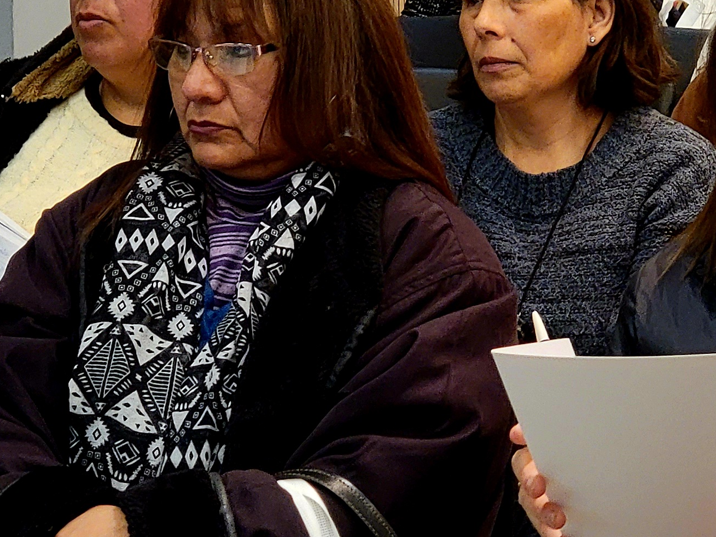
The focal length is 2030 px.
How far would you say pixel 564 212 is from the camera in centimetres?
307

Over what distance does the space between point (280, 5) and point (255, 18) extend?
31 millimetres

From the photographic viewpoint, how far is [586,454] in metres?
1.61

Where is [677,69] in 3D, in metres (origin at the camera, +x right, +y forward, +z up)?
(0.52, 3.34, 0.33)

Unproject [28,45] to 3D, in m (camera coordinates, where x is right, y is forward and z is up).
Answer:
(-0.61, 3.75, 0.41)

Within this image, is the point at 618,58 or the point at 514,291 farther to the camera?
the point at 618,58

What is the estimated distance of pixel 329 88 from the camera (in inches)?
87.9

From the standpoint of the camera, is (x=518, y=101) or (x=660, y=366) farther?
(x=518, y=101)

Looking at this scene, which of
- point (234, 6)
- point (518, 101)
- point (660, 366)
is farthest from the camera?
point (518, 101)

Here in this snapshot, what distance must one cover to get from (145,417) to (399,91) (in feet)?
1.57

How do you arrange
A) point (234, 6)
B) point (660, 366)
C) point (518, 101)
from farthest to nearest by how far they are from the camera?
point (518, 101), point (234, 6), point (660, 366)

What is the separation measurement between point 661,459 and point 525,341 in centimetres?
119

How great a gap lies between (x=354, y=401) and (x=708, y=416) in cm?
59

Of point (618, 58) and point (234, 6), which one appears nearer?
point (234, 6)

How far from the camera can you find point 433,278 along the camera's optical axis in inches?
84.3

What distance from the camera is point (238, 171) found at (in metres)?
2.29

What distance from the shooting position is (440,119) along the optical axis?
3376 mm

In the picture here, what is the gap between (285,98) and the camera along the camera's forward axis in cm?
223

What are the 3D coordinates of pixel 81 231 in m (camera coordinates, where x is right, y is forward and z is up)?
(-0.31, 2.30, 0.04)

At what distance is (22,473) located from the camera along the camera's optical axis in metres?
2.11

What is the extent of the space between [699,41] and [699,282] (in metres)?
2.12

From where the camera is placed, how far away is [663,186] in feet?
10.00

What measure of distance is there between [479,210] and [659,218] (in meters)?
0.30
